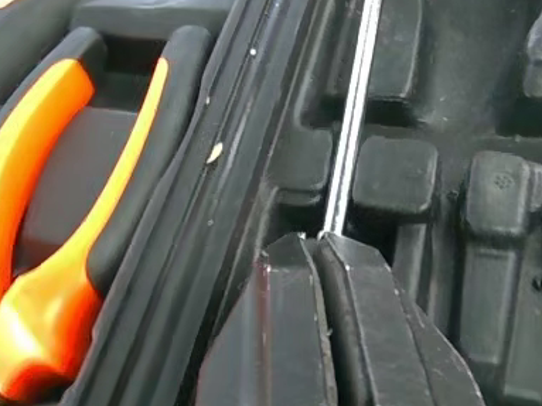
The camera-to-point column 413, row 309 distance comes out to 7.1cm.
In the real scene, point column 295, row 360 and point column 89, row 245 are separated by 7.1cm, point to point.
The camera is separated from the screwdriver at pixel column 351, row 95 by 14.3cm.
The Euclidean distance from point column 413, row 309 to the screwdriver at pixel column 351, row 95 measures 8.3cm.
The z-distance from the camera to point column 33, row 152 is 14.2cm.
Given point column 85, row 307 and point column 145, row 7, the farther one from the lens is point column 145, row 7.
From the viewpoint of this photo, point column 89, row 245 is 11.8cm away.
